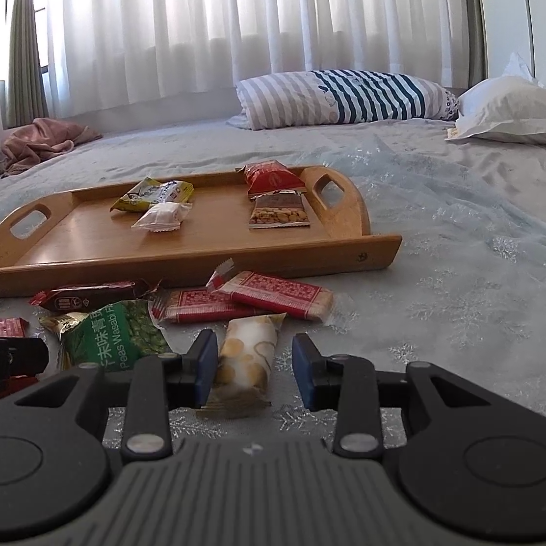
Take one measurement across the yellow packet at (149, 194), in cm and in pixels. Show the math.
True size ≈ 7.9 cm
Opposite edges: (124, 194), (191, 194)
Size in the image = 191 - 124 = 67 px
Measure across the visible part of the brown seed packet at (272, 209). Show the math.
True size ≈ 4.8 cm
Opposite edges: (253, 210), (304, 208)
Size in the image = √((304 - 253)² + (210 - 208)²) = 51 px
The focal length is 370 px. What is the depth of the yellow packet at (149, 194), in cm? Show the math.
Depth = focal length · true size / size in the image = 370 · 7.9 / 67 = 43.6 cm
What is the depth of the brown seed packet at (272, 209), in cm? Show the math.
Depth = focal length · true size / size in the image = 370 · 4.8 / 51 = 34.8 cm
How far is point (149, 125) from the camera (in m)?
1.696
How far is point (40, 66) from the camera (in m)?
1.467
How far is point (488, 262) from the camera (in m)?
0.244
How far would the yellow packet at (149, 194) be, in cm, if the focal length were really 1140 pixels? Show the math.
Depth = focal length · true size / size in the image = 1140 · 7.9 / 67 = 134.4 cm
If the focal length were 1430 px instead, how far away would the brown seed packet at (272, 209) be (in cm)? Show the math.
Depth = focal length · true size / size in the image = 1430 · 4.8 / 51 = 134.6 cm
